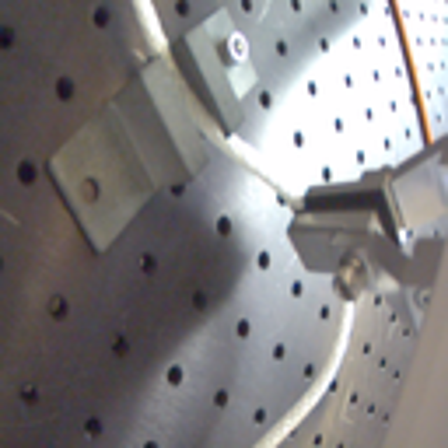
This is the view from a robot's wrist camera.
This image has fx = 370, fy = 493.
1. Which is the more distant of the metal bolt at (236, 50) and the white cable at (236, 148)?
the metal bolt
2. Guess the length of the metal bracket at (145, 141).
4.4 centimeters
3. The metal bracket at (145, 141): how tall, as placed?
2.9 centimeters
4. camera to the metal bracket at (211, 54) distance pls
11.4 centimeters
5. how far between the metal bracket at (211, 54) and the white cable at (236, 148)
2.7 centimeters
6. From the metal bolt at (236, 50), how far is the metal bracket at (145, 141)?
5.6 centimeters
